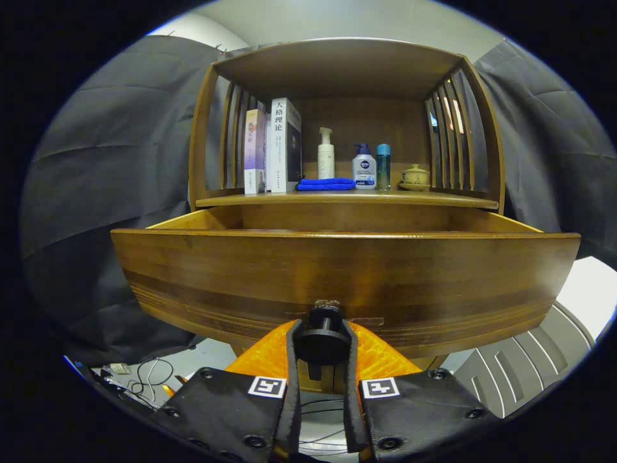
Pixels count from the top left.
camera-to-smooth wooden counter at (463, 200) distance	26.3 centimeters.
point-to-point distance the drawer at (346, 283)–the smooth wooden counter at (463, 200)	26.5 centimeters.
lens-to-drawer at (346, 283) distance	14.8 centimeters.
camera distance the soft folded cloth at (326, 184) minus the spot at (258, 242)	32.8 centimeters.
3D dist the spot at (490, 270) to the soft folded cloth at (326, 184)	40.6 centimeters.
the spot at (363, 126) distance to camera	57.5 centimeters.
